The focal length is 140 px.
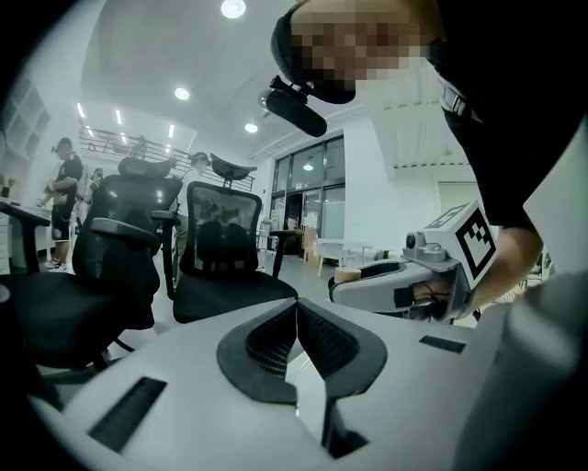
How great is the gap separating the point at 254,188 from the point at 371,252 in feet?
18.830

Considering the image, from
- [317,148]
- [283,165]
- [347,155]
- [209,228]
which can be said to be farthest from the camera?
[283,165]

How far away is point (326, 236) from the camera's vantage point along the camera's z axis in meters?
4.491

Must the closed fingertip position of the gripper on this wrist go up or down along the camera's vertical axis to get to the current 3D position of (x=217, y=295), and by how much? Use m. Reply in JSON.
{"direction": "down", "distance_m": 0.197}

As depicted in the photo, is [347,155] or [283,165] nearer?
[347,155]

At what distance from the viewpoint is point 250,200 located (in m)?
1.019

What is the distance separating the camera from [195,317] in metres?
0.345

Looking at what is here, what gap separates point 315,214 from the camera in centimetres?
475.6

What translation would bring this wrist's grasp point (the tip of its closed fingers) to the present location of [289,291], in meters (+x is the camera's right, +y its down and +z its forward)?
(-0.031, 0.214, 0.524)

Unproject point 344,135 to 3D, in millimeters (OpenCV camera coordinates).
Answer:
(1615, -3202, 3758)

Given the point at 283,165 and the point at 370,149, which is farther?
the point at 283,165

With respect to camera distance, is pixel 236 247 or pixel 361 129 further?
pixel 361 129

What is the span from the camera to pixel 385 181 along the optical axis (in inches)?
121.85

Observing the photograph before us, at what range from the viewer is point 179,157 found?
156.75 inches

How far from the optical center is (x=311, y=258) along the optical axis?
381.0 cm

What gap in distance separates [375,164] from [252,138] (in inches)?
210.39

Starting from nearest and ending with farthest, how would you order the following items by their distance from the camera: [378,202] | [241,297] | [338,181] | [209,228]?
1. [241,297]
2. [209,228]
3. [378,202]
4. [338,181]

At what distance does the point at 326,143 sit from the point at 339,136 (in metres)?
0.545

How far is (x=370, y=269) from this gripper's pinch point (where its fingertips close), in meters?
0.109

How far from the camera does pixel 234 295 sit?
1.737ft

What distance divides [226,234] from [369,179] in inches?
150.38

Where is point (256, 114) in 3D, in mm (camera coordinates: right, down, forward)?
(-1430, -4555, 4160)

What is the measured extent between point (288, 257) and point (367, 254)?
2829 millimetres

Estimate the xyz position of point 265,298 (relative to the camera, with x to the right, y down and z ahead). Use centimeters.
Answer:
(-12.3, 26.3, 54.0)

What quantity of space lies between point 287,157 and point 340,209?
352.5cm

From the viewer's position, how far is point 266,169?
5.998m

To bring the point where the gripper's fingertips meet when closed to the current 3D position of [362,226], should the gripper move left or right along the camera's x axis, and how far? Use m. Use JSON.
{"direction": "right", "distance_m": 1.796}
